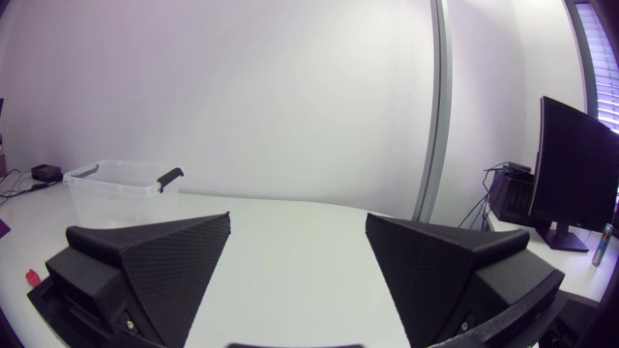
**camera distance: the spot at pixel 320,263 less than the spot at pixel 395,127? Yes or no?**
yes

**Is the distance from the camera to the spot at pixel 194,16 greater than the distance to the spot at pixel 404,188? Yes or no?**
no

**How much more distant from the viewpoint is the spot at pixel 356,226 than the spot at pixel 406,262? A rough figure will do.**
~576 mm

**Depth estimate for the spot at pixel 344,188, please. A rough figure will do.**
~864 mm

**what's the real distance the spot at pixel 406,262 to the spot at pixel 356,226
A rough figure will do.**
~613 mm

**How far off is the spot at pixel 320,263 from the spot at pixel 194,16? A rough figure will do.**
~914 mm

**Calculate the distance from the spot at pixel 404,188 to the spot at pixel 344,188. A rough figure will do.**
~295 mm

